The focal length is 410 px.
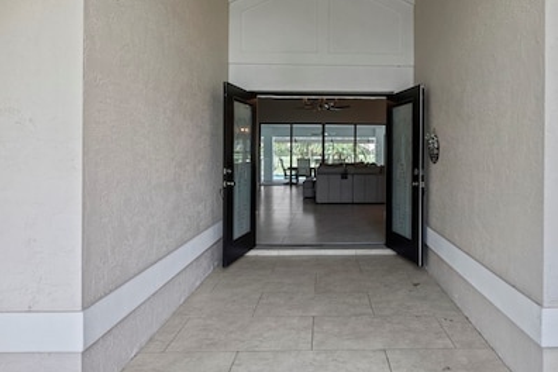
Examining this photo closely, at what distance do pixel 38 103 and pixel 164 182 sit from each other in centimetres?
114

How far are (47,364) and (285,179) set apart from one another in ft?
46.6

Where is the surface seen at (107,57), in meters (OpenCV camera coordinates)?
(-0.89, -0.69, 2.29)

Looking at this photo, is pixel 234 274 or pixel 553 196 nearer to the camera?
pixel 553 196

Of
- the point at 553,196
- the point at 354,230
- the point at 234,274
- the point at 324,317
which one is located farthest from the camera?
the point at 354,230

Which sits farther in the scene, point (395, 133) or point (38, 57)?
point (395, 133)

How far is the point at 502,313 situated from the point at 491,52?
161 centimetres

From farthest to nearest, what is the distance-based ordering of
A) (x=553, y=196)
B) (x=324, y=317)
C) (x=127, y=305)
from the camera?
(x=324, y=317)
(x=127, y=305)
(x=553, y=196)

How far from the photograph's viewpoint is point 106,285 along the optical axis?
2.38 metres

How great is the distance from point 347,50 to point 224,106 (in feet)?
5.39

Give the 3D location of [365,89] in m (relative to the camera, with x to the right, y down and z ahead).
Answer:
(1.04, -1.16, 4.73)

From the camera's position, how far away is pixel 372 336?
2811 mm

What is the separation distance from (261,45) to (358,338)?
3460 mm

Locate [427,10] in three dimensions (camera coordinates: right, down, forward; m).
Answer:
(1.55, -1.83, 3.98)

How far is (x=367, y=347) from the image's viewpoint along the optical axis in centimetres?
266

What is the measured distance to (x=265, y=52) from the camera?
4836 mm

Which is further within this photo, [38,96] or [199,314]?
[199,314]

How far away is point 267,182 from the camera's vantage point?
16.1 metres

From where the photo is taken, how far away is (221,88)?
4.61m

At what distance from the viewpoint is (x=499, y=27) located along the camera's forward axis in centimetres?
227

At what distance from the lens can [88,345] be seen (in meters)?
2.22

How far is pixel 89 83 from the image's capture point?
2126 millimetres

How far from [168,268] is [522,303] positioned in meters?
2.36
